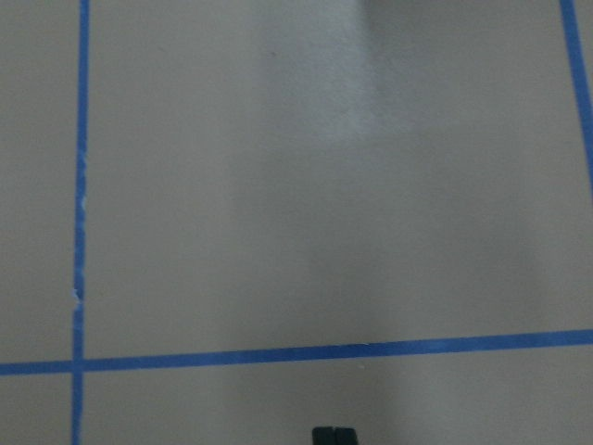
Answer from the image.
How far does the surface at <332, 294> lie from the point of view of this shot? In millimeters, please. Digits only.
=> 322
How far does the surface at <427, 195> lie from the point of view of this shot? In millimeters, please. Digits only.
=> 321
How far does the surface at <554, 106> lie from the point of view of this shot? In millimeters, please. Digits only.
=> 314
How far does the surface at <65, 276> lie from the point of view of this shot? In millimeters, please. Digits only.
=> 358
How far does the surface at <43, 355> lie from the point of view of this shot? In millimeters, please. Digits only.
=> 352
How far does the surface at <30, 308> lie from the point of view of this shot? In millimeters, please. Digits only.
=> 360
